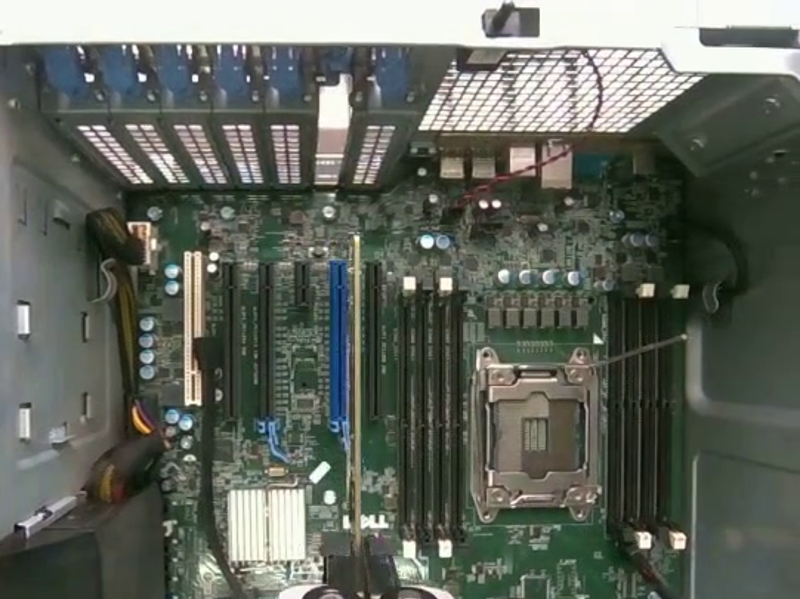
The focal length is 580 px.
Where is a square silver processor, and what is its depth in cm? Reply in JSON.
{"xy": [536, 413], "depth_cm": 34.1}
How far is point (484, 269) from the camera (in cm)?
34.2
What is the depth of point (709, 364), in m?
0.334
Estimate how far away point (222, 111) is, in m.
0.229
